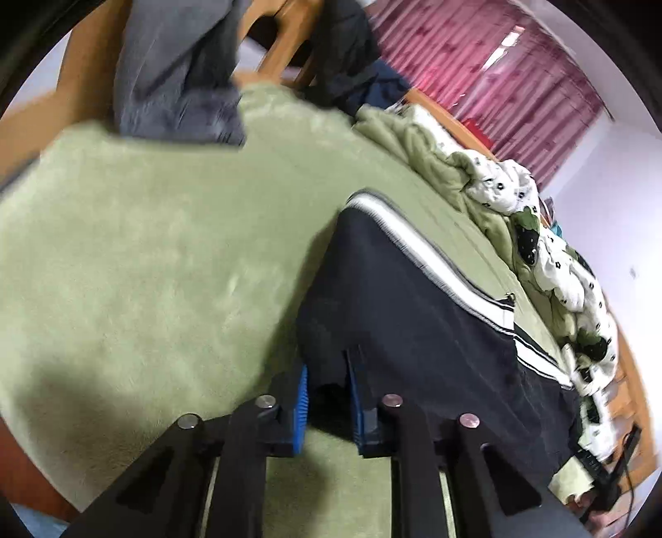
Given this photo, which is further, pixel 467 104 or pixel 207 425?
pixel 467 104

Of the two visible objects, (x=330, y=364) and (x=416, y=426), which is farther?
(x=330, y=364)

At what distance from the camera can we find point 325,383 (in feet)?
0.348

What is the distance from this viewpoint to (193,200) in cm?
17.3

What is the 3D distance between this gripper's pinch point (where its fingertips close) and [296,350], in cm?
2.5

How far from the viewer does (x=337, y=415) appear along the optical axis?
0.123m

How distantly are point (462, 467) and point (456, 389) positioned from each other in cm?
15.5

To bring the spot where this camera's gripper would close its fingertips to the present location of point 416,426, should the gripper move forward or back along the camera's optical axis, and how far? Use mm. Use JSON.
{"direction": "back", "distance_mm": 68}

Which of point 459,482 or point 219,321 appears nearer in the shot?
point 459,482

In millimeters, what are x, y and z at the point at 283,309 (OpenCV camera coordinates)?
(-28, 14, 162)

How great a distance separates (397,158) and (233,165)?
0.622 metres

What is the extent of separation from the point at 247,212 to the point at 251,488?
0.198 meters

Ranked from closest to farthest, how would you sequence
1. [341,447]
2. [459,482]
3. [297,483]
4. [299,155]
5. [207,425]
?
[459,482] < [207,425] < [297,483] < [341,447] < [299,155]

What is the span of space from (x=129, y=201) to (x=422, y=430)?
21.1 centimetres

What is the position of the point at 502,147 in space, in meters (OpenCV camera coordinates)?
(1.658, -1.316, 1.703)

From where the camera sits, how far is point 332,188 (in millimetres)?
318

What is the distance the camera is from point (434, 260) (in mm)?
273

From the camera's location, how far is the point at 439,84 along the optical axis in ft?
5.094

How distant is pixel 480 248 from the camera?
57.4 cm

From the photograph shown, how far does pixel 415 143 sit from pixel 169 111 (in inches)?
27.03

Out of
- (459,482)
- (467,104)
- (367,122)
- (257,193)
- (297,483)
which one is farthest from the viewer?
(467,104)

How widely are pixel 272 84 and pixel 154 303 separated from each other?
27.35 inches

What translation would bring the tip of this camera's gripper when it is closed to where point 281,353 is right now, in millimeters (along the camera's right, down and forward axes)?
(-26, 3, 11)

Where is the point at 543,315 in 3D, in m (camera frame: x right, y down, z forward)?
(0.801, 0.103, 0.685)

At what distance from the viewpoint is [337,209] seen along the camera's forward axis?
28.7 cm

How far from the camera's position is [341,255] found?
0.188 m

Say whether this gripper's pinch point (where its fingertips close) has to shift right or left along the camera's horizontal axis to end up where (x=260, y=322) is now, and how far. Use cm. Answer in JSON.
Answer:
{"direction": "left", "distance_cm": 3.9}
